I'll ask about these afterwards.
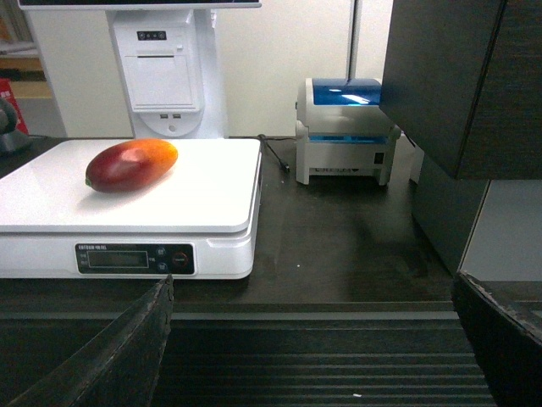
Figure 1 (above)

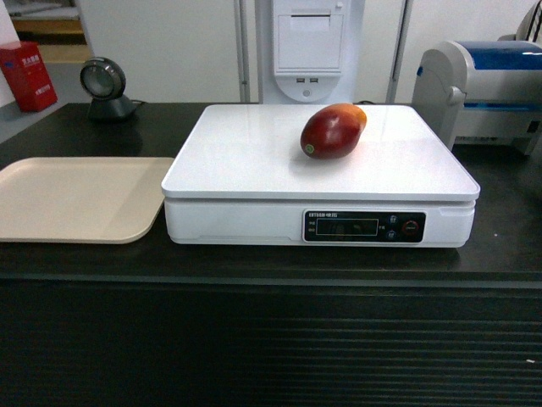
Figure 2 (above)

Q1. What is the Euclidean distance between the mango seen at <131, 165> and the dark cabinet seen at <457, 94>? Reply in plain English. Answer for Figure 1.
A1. It's about 13.6 inches.

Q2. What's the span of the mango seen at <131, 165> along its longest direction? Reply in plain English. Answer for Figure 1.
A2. I'd say 4.3 inches.

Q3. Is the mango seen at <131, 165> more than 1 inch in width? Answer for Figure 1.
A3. Yep.

